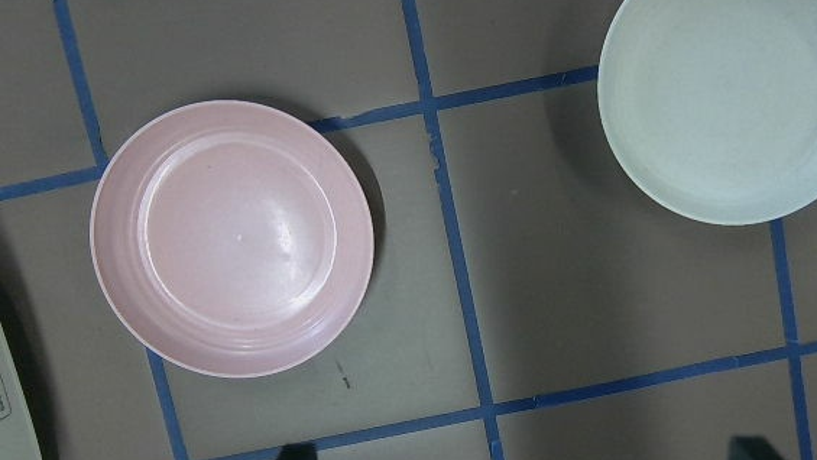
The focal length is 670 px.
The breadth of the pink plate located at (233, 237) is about 20 cm.
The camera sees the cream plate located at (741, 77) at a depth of 49 cm.
